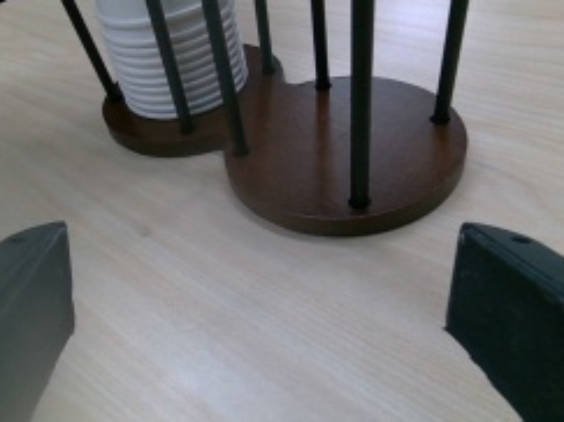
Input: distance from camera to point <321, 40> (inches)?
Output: 9.9
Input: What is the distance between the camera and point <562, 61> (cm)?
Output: 28.1
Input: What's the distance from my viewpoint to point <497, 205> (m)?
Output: 0.211
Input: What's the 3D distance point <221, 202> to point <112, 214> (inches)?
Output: 2.1
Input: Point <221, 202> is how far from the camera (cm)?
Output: 23.1
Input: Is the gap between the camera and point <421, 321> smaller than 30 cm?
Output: yes
